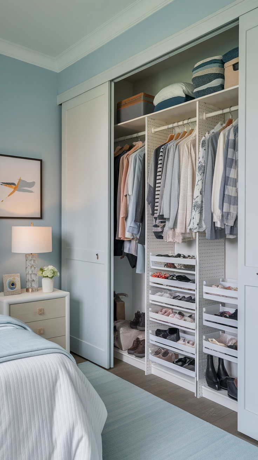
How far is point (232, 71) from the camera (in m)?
2.264
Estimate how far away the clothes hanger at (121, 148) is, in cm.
338.1
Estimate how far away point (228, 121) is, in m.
2.461
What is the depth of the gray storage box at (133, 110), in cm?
311.7
